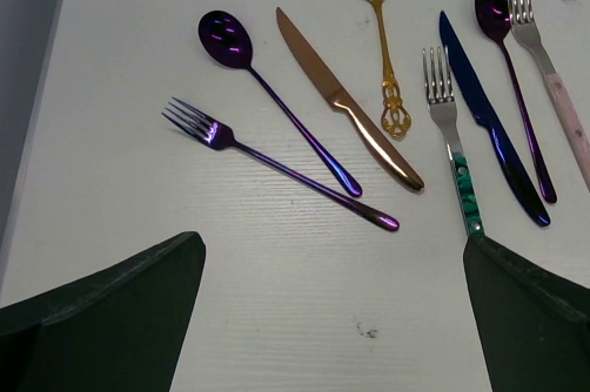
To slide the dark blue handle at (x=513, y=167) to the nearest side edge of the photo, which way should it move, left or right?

right

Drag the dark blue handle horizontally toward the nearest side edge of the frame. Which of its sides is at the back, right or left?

left

